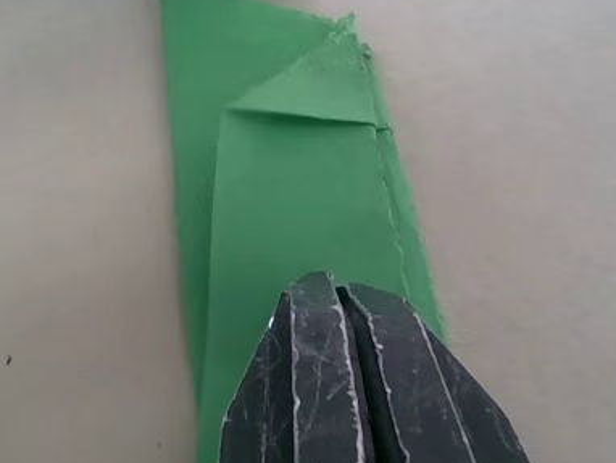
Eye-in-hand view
<question>In this picture, how far from the camera is the point at (x=545, y=157)? I need it in centimeters. A rough figure will do. Return JSON.</question>
<answer>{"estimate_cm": 13}</answer>
<question>Please compare the point at (x=266, y=400) and the point at (x=378, y=37) and say which is nearer to the camera. Return JSON.</question>
<answer>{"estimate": "point at (x=266, y=400)"}</answer>
<question>Which is nearer in depth, the point at (x=326, y=41) or the point at (x=349, y=300)? Return JSON.</question>
<answer>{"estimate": "point at (x=349, y=300)"}</answer>
<question>Estimate the camera's range to the point at (x=520, y=331). I need it in centimeters. A rough figure will do. Return JSON.</question>
<answer>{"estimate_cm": 11}</answer>
<question>In this picture, how far from the camera is the point at (x=368, y=152)? I need it in centimeters. A rough figure will do. Return JSON.</question>
<answer>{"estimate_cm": 13}</answer>
